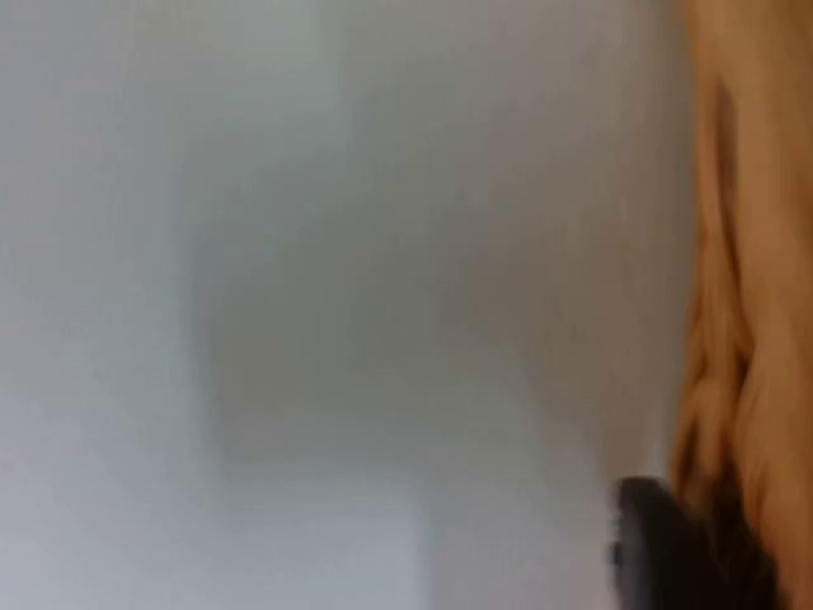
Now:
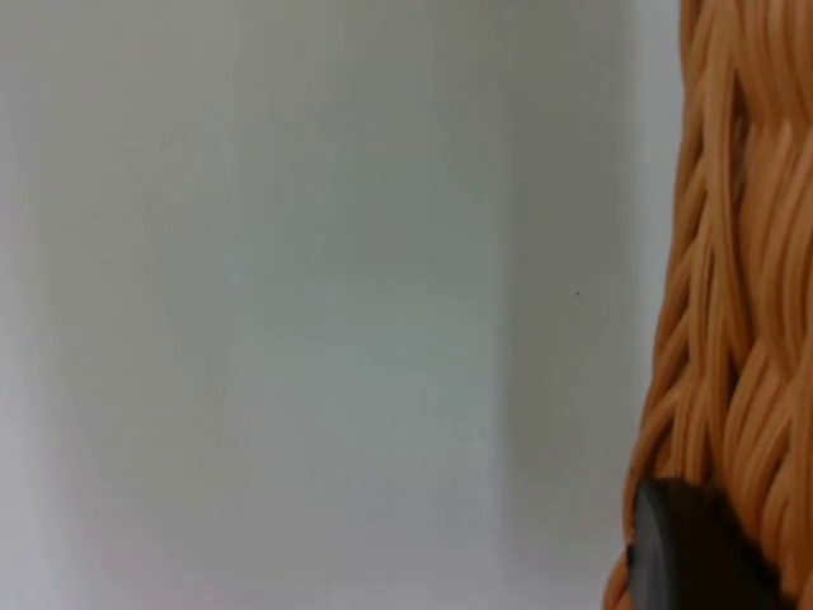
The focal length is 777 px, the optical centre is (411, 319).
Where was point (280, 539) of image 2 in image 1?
out of view
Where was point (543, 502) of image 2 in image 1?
out of view
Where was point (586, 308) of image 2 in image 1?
out of view
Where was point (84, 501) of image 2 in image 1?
out of view
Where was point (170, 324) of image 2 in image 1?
out of view
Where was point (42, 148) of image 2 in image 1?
out of view
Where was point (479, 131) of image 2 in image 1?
[656, 342]
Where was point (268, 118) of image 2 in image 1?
[216, 422]
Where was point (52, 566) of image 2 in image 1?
out of view
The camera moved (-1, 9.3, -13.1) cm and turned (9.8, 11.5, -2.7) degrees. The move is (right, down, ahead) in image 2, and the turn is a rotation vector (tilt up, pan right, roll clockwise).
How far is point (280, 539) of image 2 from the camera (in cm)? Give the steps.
Same point in image 1: out of view, so can't triangulate
Estimated depth ≈ 25.5 cm
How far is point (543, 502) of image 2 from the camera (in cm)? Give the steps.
Same point in image 1: out of view, so can't triangulate
Estimated depth ≈ 30.2 cm
